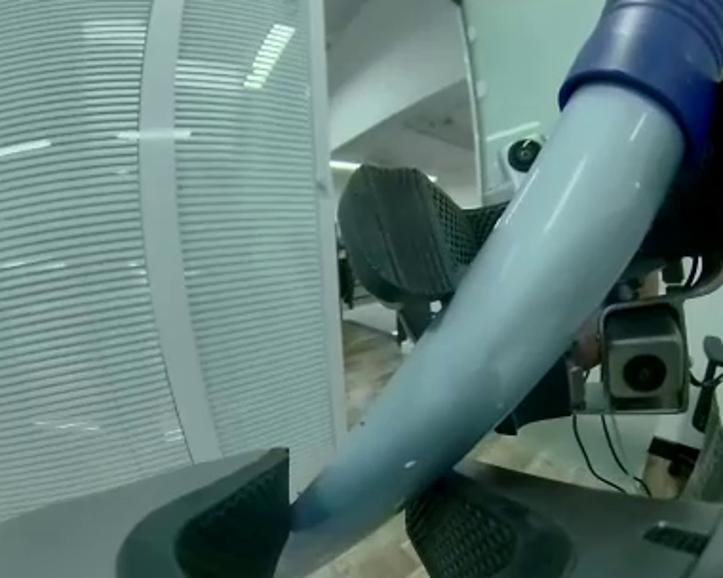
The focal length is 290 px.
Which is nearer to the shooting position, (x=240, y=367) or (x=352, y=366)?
(x=240, y=367)

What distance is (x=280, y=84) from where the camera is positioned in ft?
2.435

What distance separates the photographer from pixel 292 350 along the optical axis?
0.844 m

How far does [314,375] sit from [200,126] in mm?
799

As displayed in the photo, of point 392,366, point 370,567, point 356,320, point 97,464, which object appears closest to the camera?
point 97,464

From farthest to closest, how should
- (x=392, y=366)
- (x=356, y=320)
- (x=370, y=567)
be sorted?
(x=356, y=320) > (x=392, y=366) > (x=370, y=567)

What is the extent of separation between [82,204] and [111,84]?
1.018ft

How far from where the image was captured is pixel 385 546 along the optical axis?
0.792 metres

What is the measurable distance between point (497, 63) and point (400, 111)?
4.501ft

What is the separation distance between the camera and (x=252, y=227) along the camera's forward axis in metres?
0.745

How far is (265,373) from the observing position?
798mm

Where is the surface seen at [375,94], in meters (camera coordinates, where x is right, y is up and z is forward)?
(0.162, 1.975, 2.640)

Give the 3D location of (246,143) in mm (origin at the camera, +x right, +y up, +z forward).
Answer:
(-307, 401, 710)

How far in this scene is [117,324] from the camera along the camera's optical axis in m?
0.558

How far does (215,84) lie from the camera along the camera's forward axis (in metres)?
0.638

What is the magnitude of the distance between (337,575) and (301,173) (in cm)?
131.2

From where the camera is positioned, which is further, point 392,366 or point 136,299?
point 392,366

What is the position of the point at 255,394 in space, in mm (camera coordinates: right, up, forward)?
(-311, -312, 783)

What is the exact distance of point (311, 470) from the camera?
0.911 m

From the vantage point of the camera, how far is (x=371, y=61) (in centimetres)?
256.6

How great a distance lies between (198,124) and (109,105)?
0.232 m

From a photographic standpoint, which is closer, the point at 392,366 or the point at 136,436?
the point at 136,436

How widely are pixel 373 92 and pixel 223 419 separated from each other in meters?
3.117
